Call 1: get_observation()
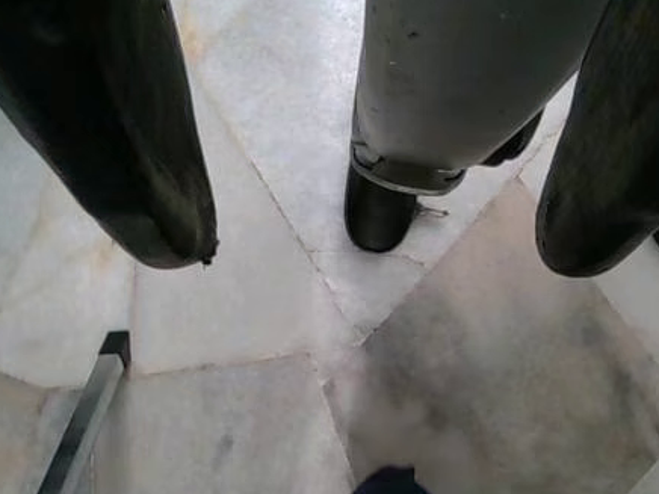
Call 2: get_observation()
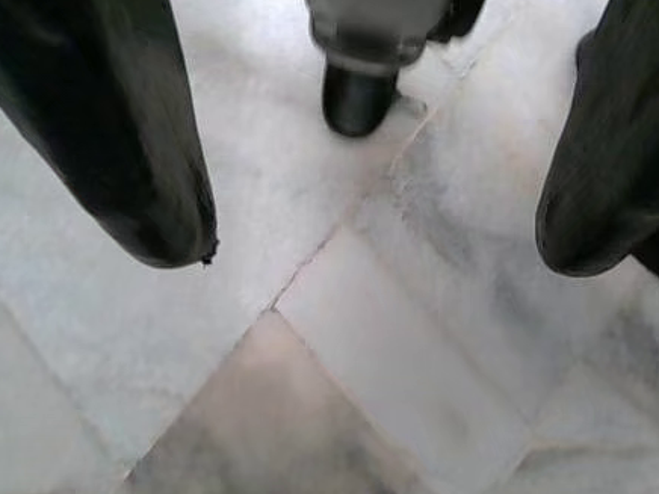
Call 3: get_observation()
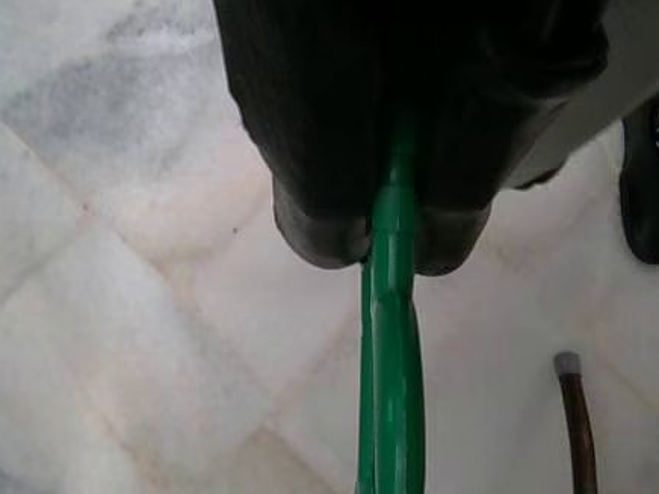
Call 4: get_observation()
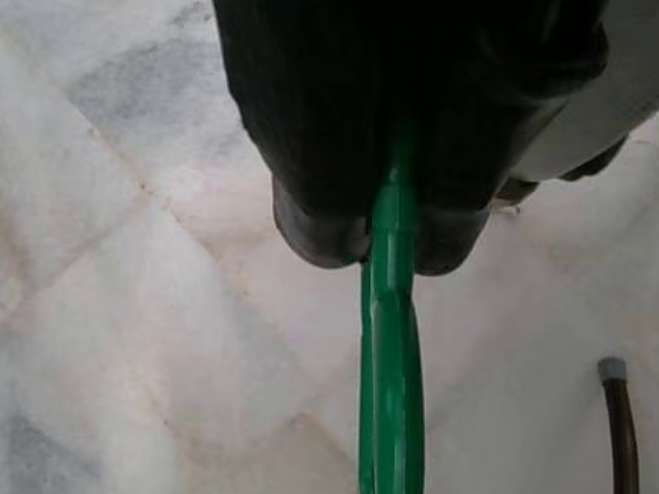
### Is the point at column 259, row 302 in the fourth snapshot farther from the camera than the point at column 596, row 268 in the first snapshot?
yes

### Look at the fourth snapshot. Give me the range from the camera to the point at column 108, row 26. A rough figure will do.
0.65 m

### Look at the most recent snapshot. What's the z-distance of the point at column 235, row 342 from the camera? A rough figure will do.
0.62 m

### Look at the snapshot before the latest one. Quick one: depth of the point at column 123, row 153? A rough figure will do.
0.63 m

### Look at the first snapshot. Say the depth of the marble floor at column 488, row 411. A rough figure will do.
0.60 m

